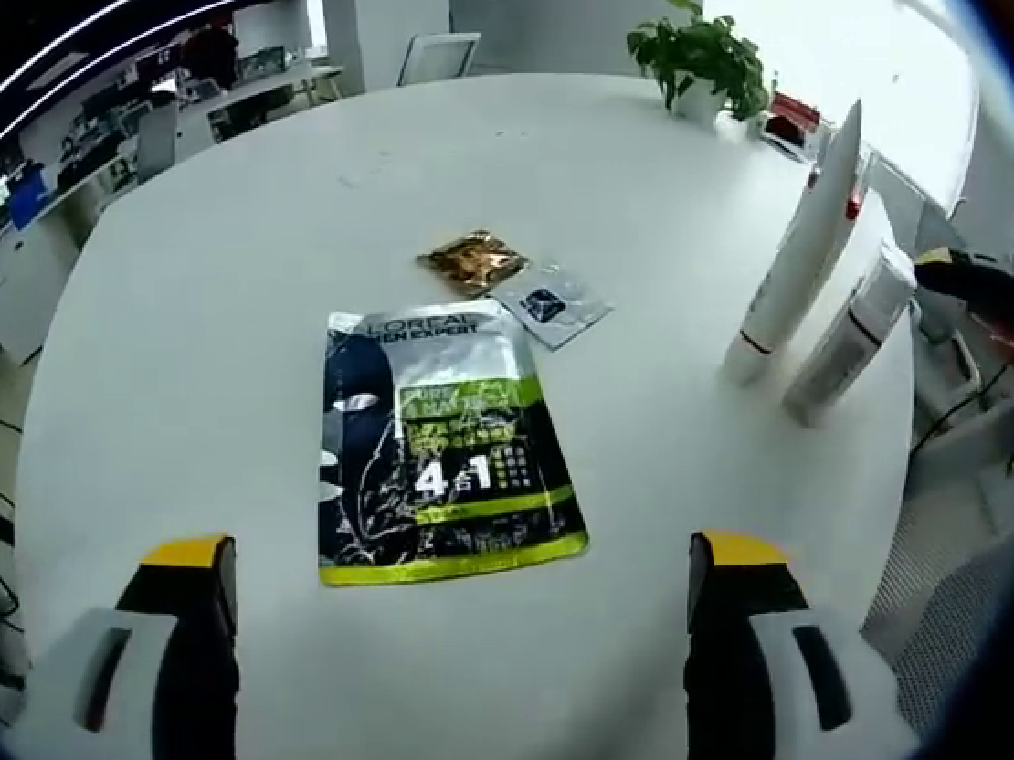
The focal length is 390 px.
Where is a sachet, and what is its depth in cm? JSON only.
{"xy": [444, 444], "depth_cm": 18.4}
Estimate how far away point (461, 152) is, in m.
0.435
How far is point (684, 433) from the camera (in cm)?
18.2
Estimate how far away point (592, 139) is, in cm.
48.2
